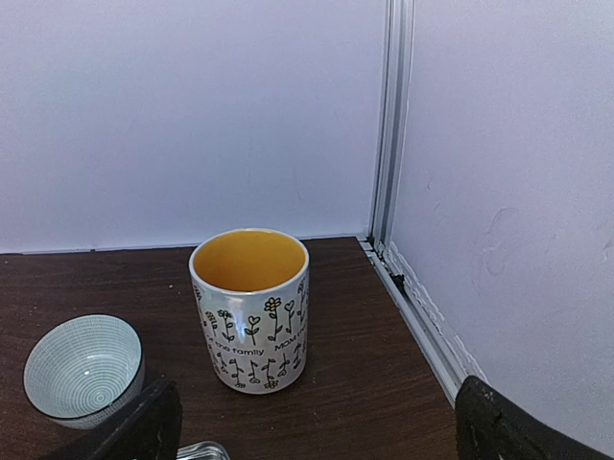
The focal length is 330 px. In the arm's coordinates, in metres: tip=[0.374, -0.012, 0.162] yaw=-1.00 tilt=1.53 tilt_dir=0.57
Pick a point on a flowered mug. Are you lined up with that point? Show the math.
Flowered mug: pixel (250, 307)
Spot straight below the gripper: below the image
Error right in the image ≈ -0.040 m
Error up in the image ≈ 0.099 m
Image right, in the arm's axes = (cos(yaw), sin(yaw)) = (cos(-1.00), sin(-1.00)) = (0.540, -0.841)
Image up, in the arm's axes = (-sin(yaw), cos(yaw)) = (0.841, 0.540)
Move = error right * image right + error up * image up = -0.040 * (0.540, -0.841) + 0.099 * (0.841, 0.540) = (0.062, 0.087) m
New position = tip + move = (0.374, -0.012) + (0.062, 0.087) = (0.436, 0.075) m
Distance to move = sqrt(0.062^2 + 0.087^2) = 0.107 m
Lined up (within 0.02 m)? 0.107 >= 0.02, so no
